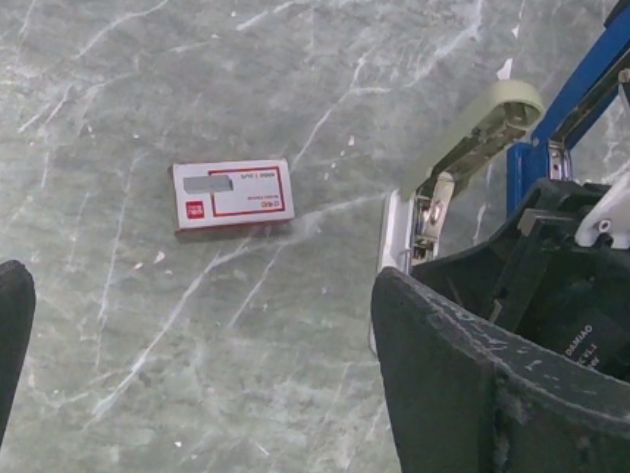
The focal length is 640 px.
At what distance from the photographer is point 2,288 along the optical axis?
0.400ft

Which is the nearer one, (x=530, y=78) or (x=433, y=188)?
(x=433, y=188)

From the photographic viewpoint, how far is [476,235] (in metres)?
0.436

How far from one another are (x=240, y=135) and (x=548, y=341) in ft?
0.687

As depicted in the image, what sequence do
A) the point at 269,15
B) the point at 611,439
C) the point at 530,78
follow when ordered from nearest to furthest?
the point at 611,439
the point at 269,15
the point at 530,78

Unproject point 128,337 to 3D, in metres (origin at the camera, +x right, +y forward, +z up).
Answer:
(-0.102, 0.340, -0.055)

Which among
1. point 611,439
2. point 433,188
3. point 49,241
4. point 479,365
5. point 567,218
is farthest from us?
point 433,188

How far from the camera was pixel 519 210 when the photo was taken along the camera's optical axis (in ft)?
0.931

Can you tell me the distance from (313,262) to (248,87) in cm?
11.6

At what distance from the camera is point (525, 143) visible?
44.8 cm

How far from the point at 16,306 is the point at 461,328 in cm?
9.2

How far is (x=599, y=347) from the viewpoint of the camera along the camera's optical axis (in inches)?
9.61

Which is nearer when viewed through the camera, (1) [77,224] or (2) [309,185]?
(1) [77,224]

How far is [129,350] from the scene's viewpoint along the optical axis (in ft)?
1.113

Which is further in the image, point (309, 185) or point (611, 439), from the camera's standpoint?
point (309, 185)

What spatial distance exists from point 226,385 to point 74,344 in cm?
8.8

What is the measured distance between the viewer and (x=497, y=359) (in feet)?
0.308

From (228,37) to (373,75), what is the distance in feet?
0.331

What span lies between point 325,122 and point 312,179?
0.130 feet

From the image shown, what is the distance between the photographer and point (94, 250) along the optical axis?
0.340 m

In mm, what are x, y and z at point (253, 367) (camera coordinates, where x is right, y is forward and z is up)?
(-36, 364, -75)

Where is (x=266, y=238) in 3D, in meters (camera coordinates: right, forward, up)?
(-0.030, 0.379, -0.001)

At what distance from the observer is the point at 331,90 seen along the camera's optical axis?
1.354 ft
